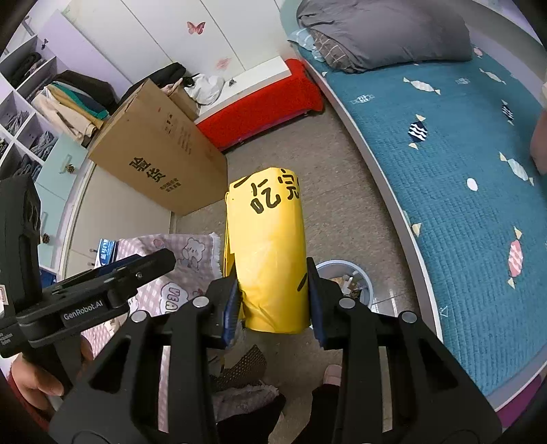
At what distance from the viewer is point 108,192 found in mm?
918

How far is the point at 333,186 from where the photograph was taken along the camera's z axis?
1060 mm

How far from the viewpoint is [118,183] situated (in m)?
1.005

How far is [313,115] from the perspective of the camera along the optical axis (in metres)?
1.332

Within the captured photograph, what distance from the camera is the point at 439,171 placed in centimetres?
45.4

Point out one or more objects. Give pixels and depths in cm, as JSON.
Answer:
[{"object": "folded yellow bag", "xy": [268, 253], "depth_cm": 9.7}]

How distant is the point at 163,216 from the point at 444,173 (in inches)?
60.57

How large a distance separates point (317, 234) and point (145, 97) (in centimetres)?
109.1

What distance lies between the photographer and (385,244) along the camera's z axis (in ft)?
2.724

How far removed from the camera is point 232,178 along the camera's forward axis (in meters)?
1.385

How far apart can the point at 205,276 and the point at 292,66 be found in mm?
1271

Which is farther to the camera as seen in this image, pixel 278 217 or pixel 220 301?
pixel 278 217

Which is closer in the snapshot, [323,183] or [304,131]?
[323,183]

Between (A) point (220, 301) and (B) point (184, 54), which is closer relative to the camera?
(A) point (220, 301)

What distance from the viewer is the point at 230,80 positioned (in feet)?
4.081

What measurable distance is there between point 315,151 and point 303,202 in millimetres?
336

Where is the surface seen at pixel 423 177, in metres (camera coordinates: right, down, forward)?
(0.409, -0.090, 0.472)

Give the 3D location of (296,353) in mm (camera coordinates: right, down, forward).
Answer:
(95, 640, 779)
